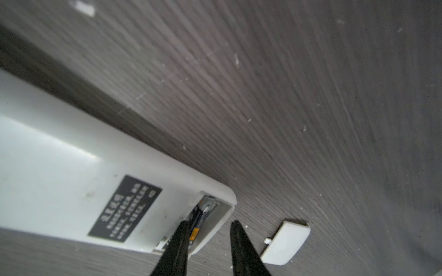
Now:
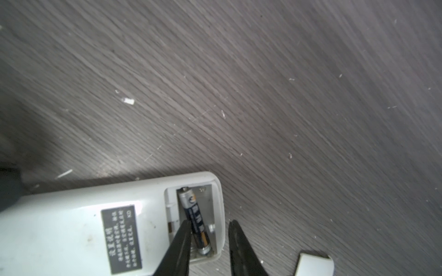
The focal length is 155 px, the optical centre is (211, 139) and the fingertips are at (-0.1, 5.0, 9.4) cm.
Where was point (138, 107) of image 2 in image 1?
[102, 23]
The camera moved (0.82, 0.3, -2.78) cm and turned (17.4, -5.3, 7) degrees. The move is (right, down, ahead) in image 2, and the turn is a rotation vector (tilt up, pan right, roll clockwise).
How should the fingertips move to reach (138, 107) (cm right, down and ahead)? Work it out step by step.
Same point in image 1: (102, 23)
Lens distortion: small
Without the rotation = (102, 23) rotated by (-17.4, 5.3, -7) degrees = (127, 98)
Disparity in x = 127 - 138 = -11 px
Pixels from centre = 127 - 211 = -84 px
Depth = (focal length * move right - pixels from centre * move ahead) / disparity = (155 * 0.82 - (-84) * (-2.78)) / (-11) = (127.1 - 233.52) / (-11) = -106.42 / (-11) = 9.7 cm
Right of the camera = (x - centre x) * depth / focal length = (138 - 211) * 9.7 / 155 = -4.6 cm
Down from the camera = (y - centre y) * depth / focal length = (107 - 139) * 9.7 / 155 = -2.0 cm
Offset = (right, down, depth) - fingertips = (-4.6, -2.0, 9.7) - (-0.1, 5.0, 9.4) = (-4.5, -7.0, 0.3) cm
Would the fingertips close on that exact spot? no
